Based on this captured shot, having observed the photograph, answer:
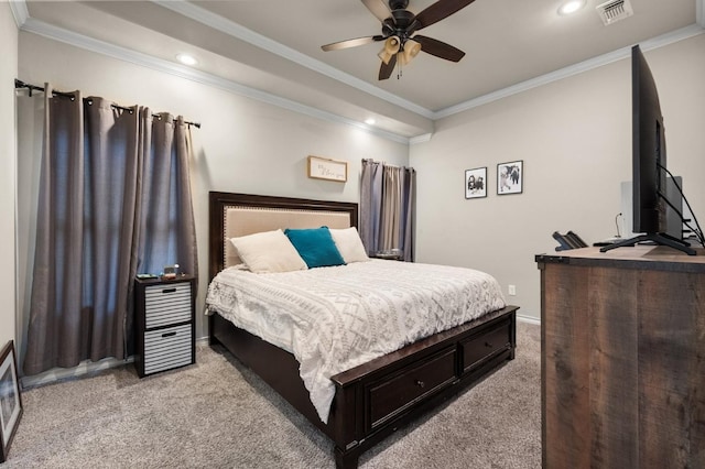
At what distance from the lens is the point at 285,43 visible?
9.90 feet

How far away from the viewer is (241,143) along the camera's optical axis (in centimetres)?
332

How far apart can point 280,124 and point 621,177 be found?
11.9 ft

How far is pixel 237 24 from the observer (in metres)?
2.73

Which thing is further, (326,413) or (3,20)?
(3,20)

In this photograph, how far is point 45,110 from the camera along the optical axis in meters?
2.16

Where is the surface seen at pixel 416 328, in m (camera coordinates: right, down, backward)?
(0.39, 0.57, -1.87)

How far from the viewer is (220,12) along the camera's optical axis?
2.56 meters

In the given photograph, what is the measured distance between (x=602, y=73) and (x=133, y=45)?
441 cm

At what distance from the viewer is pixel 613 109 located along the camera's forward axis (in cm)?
314

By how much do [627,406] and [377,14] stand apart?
2466mm

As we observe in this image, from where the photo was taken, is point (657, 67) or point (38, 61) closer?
point (38, 61)

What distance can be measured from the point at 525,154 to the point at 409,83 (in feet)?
5.45

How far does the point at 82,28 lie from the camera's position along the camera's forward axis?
232 centimetres

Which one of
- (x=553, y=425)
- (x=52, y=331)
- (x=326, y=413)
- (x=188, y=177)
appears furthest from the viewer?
(x=188, y=177)

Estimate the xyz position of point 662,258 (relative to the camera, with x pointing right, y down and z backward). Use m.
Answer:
(0.87, 0.07, -0.87)

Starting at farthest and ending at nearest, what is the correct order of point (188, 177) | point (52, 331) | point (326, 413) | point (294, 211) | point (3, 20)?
point (294, 211)
point (188, 177)
point (52, 331)
point (3, 20)
point (326, 413)

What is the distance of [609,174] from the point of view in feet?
10.4

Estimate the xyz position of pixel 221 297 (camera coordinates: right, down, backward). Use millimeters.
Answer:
(-1133, 550, -2705)

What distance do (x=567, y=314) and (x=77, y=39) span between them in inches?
141

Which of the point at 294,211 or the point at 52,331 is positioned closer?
the point at 52,331

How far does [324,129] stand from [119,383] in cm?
329

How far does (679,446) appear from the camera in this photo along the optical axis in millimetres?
787
